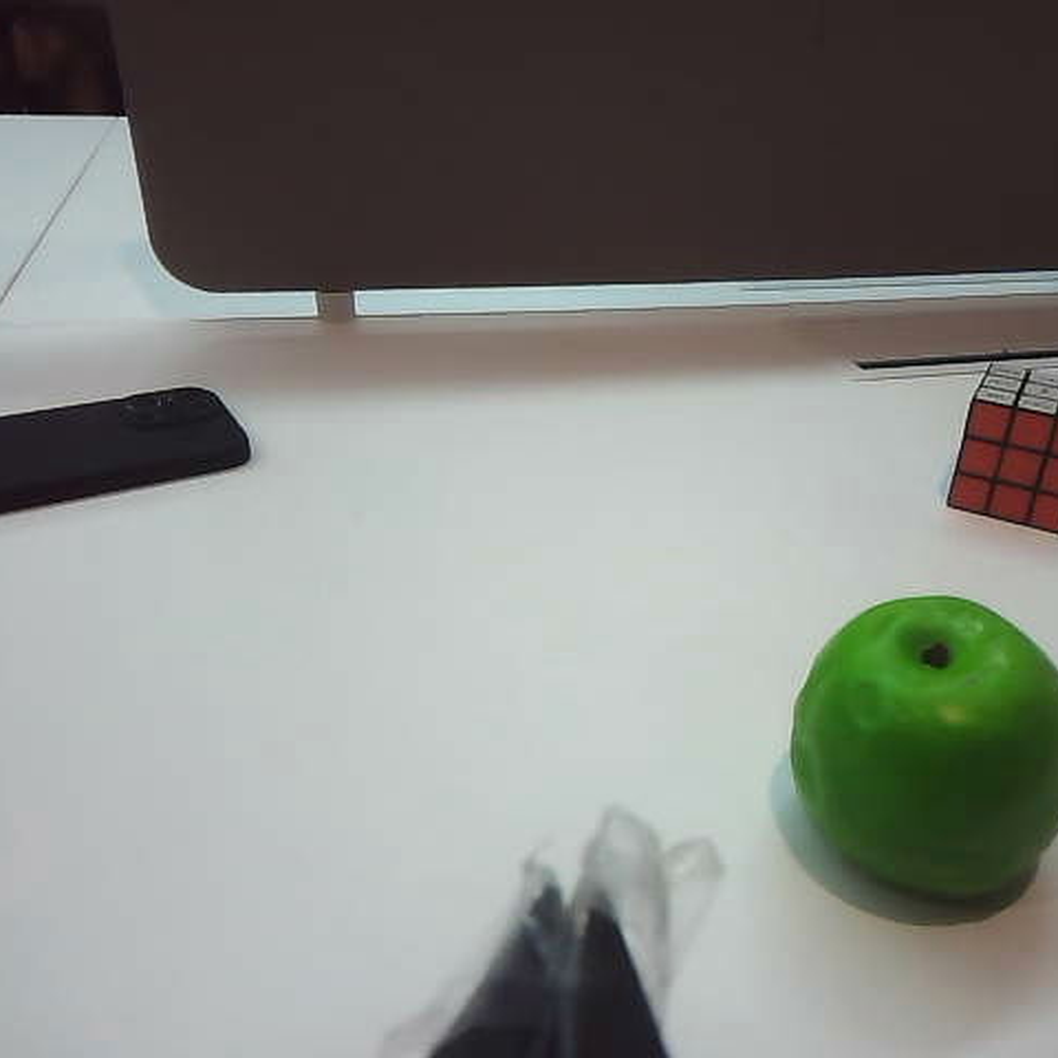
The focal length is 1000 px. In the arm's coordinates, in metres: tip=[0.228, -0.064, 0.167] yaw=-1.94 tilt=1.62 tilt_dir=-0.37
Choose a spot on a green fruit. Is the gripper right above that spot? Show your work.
Green fruit: at (940, 739)
Spot straight below the gripper: below the image
Offset right in the image ≈ 0.080 m
Offset up in the image ≈ 0.138 m
Image right, in the arm's axes = (cos(yaw), sin(yaw)) = (cos(-1.94), sin(-1.94)) = (-0.361, -0.933)
Image up, in the arm's axes = (-sin(yaw), cos(yaw)) = (0.933, -0.361)
Move = offset right * image right + offset up * image up = 0.080 * (-0.361, -0.933) + 0.138 * (0.933, -0.361) = (0.100, -0.124) m
Goal = tip + move = (0.228, -0.064) + (0.100, -0.124) = (0.328, -0.188) m
Distance to move = sqrt(0.100^2 + (-0.124)^2) = 0.159 m
Lined up (within 0.02 m)? 0.159 >= 0.02, so no
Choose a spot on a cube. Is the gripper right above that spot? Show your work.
Cube: at (1032, 419)
Spot straight below the gripper: below the image
Offset right in the image ≈ 0.174 m
Offset up in the image ≈ 0.366 m
Image right, in the arm's axes = (cos(yaw), sin(yaw)) = (cos(-1.94), sin(-1.94)) = (-0.361, -0.933)
Image up, in the arm's axes = (-sin(yaw), cos(yaw)) = (0.933, -0.361)
Move = offset right * image right + offset up * image up = 0.174 * (-0.361, -0.933) + 0.366 * (0.933, -0.361) = (0.279, -0.294) m
Goal = tip + move = (0.228, -0.064) + (0.279, -0.294) = (0.507, -0.358) m
Distance to move = sqrt(0.279^2 + (-0.294)^2) = 0.405 m
Lined up (within 0.02 m)? 0.405 >= 0.02, so no
